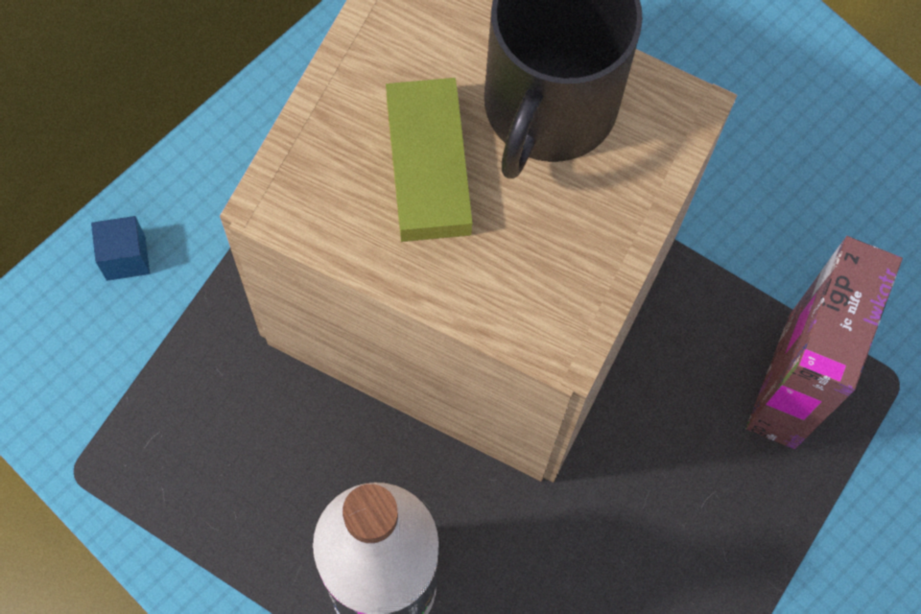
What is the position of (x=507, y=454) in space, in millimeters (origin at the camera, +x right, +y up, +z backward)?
(33, -105, -1185)

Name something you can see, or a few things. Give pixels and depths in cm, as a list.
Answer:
- block (428, 159): 98.4 cm
- mug (557, 53): 102.5 cm

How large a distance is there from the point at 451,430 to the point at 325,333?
0.138 meters

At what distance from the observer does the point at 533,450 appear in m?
1.134

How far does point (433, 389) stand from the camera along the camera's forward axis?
3.654 ft

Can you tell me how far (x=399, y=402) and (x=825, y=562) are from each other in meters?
0.329

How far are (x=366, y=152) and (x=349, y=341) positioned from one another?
0.500ft

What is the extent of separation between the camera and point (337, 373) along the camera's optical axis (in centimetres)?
121.4

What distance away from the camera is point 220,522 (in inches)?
47.17

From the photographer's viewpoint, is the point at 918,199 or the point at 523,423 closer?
the point at 523,423

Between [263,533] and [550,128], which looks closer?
[550,128]

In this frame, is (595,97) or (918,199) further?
(918,199)

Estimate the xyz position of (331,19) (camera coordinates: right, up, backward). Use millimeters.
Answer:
(-102, 228, -1318)

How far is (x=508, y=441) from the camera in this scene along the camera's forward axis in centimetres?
114.7

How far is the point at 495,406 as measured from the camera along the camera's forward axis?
1074 millimetres

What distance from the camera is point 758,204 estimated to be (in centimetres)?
127.9

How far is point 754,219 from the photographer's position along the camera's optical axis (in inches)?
50.23

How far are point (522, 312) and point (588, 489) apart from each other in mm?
271
